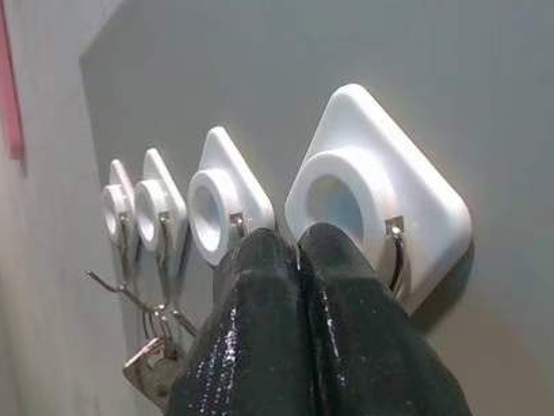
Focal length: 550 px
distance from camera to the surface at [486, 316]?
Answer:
0.096 metres or so.
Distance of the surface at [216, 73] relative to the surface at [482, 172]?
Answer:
About 0.102 metres apart.
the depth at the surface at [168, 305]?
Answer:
About 0.236 metres.
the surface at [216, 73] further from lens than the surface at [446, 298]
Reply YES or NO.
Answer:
YES.
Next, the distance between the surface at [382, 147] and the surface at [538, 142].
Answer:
approx 0.030 metres
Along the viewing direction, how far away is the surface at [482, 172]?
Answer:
Around 0.094 metres.
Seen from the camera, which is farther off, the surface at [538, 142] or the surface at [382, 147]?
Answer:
The surface at [382, 147], by depth.
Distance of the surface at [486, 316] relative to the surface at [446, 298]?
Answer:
Around 0.009 metres, point to point.
